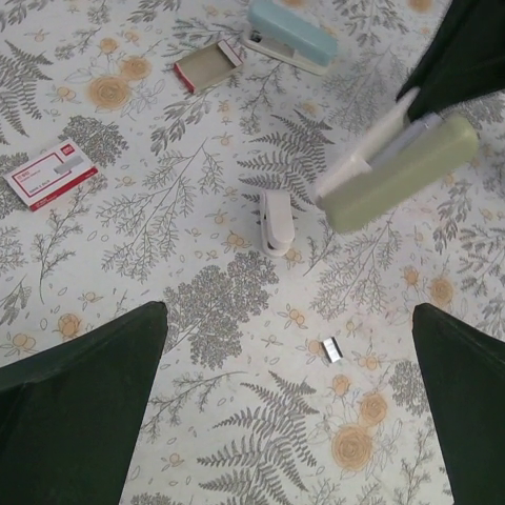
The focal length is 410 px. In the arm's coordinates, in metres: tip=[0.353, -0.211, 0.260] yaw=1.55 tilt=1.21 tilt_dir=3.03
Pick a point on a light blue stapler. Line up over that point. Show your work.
Light blue stapler: at (279, 34)
Spot straight below the gripper: (228, 361)
Gap right in the image: about 0.032 m
Gap up in the image: about 0.341 m
Image right, in the arm's axes = (cos(yaw), sin(yaw)) = (cos(1.55), sin(1.55)) = (0.021, 1.000)
Image up, in the arm's axes = (-sin(yaw), cos(yaw)) = (-1.000, 0.021)
Move = gap right * image right + gap up * image up = 0.032 * (0.021, 1.000) + 0.341 * (-1.000, 0.021) = (-0.340, 0.039) m
Goal = tip + move = (0.353, -0.211) + (-0.340, 0.039) = (0.013, -0.172) m
Distance to move = sqrt((-0.340)^2 + 0.039^2) = 0.342 m
Already lined up (within 0.02 m)? 0.342 >= 0.02, so no
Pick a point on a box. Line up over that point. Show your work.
Box: at (61, 167)
Spot straight below the gripper: (228, 361)
Gap right in the image: about -0.164 m
Gap up in the image: about 0.168 m
Image right, in the arm's axes = (cos(yaw), sin(yaw)) = (cos(1.55), sin(1.55)) = (0.021, 1.000)
Image up, in the arm's axes = (-sin(yaw), cos(yaw)) = (-1.000, 0.021)
Move = gap right * image right + gap up * image up = -0.164 * (0.021, 1.000) + 0.168 * (-1.000, 0.021) = (-0.171, -0.160) m
Goal = tip + move = (0.353, -0.211) + (-0.171, -0.160) = (0.182, -0.371) m
Distance to move = sqrt((-0.171)^2 + (-0.160)^2) = 0.234 m
Already lined up (within 0.02 m)? 0.234 >= 0.02, so no
